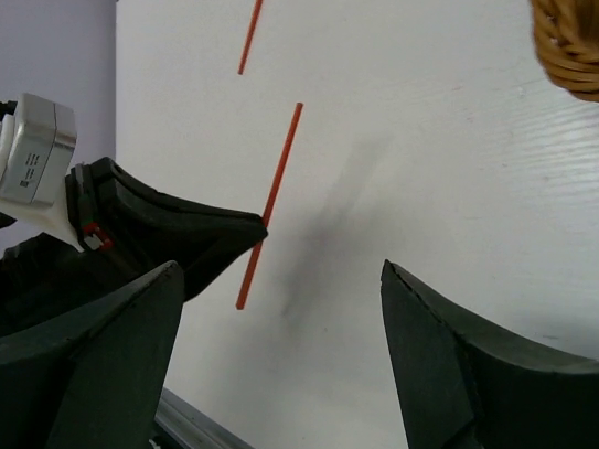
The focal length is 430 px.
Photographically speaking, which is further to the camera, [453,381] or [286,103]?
[286,103]

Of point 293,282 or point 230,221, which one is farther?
point 293,282

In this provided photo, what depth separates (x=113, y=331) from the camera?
0.093 metres

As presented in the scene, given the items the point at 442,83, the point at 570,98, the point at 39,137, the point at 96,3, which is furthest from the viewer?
the point at 96,3

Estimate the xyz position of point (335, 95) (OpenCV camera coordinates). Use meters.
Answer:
(0.029, -0.103, 0.345)

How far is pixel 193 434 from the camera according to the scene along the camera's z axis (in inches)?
21.28

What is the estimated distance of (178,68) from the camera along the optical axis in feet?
1.930

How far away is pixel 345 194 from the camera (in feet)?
1.097

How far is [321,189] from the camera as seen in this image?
1.169 ft

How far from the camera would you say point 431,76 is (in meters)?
0.276

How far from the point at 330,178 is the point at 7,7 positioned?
748mm

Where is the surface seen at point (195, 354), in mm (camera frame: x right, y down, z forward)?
(-129, 161, 535)

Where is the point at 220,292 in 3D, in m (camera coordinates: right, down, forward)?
(-0.089, 0.077, 0.486)

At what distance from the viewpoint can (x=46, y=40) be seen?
782 mm

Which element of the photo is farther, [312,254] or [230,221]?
[312,254]

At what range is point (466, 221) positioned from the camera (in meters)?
0.256

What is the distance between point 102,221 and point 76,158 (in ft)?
2.190

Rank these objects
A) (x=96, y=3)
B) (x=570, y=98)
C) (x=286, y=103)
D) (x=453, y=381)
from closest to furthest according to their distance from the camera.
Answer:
1. (x=453, y=381)
2. (x=570, y=98)
3. (x=286, y=103)
4. (x=96, y=3)

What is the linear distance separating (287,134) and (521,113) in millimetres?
210

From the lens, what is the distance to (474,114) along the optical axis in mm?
253

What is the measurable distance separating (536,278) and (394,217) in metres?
0.100

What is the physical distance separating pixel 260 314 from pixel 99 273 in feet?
0.663

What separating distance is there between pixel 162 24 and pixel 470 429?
69.0 centimetres
